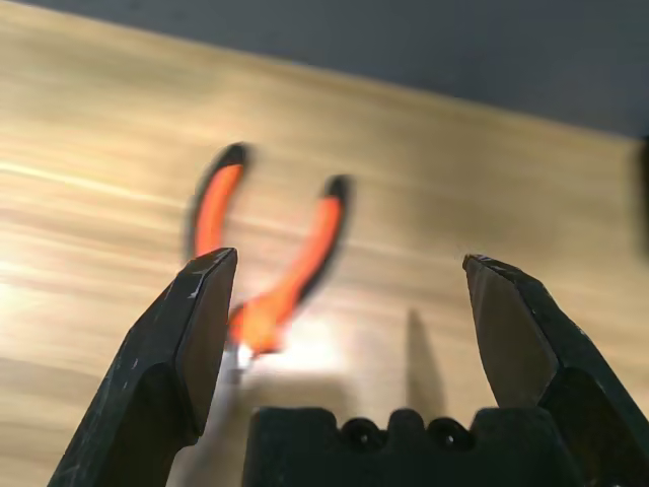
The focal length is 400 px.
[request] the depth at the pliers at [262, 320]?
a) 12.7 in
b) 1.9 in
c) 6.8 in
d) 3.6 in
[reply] c
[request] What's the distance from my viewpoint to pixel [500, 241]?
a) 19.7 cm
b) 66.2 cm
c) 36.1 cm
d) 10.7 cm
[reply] a
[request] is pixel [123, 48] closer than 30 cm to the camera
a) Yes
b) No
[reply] a
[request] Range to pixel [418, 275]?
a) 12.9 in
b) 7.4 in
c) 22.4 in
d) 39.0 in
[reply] b
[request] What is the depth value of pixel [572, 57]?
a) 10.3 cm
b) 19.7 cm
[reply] b
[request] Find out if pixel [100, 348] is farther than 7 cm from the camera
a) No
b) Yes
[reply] b
